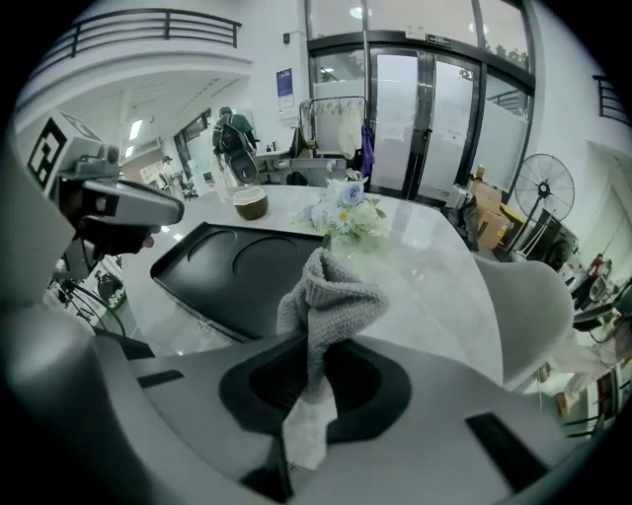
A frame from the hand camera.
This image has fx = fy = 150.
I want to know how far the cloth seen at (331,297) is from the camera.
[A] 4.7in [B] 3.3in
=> [B] 3.3in
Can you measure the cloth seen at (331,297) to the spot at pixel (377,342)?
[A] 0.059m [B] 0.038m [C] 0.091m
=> [B] 0.038m
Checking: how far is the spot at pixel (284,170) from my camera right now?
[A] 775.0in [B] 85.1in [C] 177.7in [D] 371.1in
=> [B] 85.1in
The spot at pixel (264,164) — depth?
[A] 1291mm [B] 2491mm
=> [B] 2491mm
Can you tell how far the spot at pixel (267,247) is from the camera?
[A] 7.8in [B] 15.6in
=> [A] 7.8in
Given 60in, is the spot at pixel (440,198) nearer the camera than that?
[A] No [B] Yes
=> [A] No
